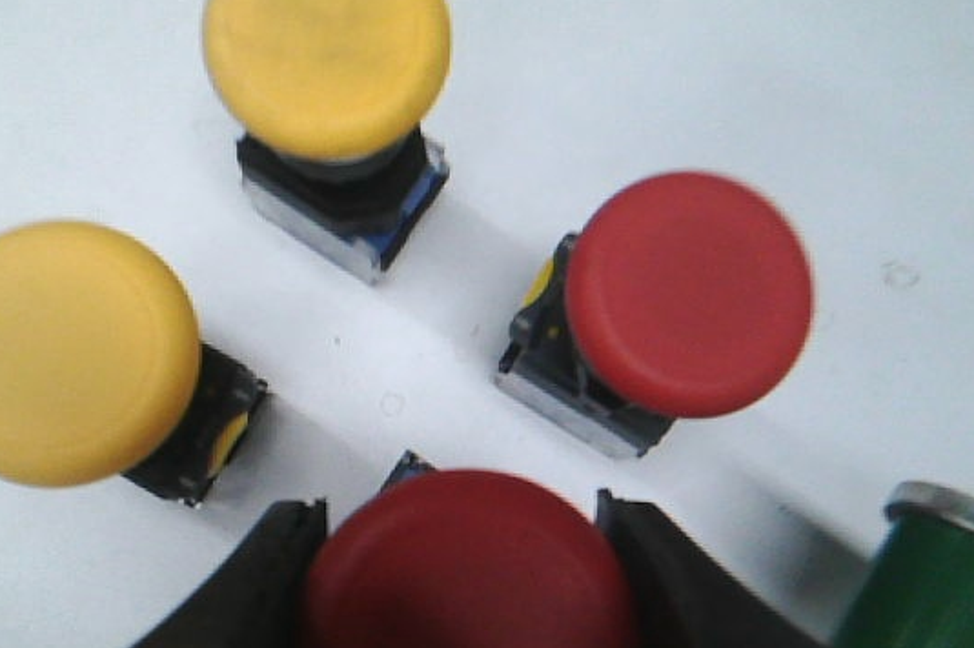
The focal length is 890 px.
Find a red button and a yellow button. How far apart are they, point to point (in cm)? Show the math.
Red button: at (687, 286), depth: about 13.7 cm
Yellow button: at (60, 341), depth: about 12.7 cm
Offset across the image: about 9.2 cm
Depth offset = 13.7 - 12.7 = 1.0 cm
Straight-line distance = sqrt(offset across the image^2 + depth offset^2) = sqrt(9.2^2 + 1.0^2) = 9.3 cm
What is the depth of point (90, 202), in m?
0.208
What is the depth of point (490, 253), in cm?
21.5
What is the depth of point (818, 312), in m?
0.219
